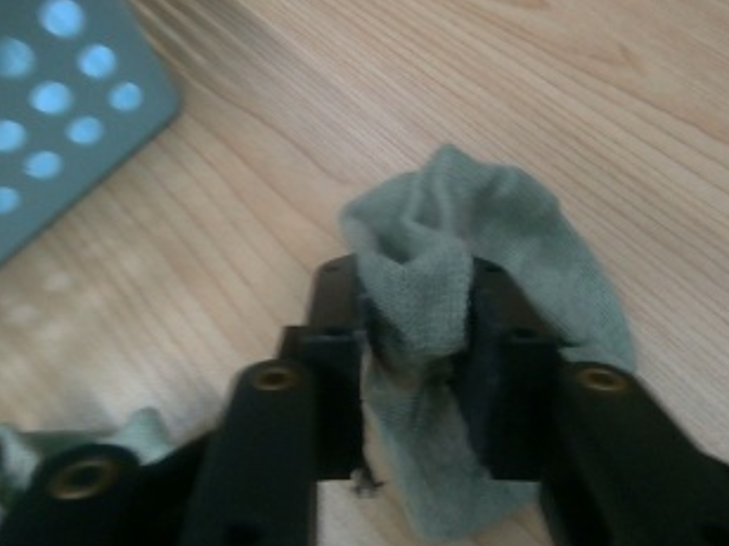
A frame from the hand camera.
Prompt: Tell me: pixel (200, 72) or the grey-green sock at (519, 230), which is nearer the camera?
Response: grey-green sock at (519, 230)

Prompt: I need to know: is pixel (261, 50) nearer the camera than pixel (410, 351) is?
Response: No.

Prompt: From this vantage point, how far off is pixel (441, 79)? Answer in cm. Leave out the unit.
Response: 17.1

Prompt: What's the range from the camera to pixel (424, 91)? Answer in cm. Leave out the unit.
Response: 17.0

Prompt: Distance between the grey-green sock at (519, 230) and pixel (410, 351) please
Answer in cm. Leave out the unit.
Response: 5.8

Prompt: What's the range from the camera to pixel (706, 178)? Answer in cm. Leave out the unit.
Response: 15.5

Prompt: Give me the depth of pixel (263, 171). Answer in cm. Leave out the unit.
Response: 16.3

